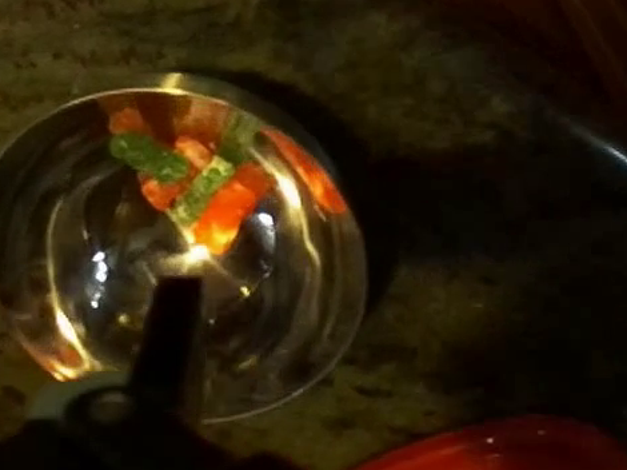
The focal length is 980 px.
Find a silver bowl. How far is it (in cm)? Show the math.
Location: (78, 246)
Opposite edges: (10, 323), (337, 183)
Apparent size = sqrt((337 - 10)**2 + (323 - 183)**2) = 356 px
True size ~ 11.7 cm
Depth = focal length * true size / apparent size = 980 * 11.7 / 356 = 32.2 cm
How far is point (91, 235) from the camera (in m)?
0.329
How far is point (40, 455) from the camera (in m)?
0.114
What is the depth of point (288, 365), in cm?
31.9
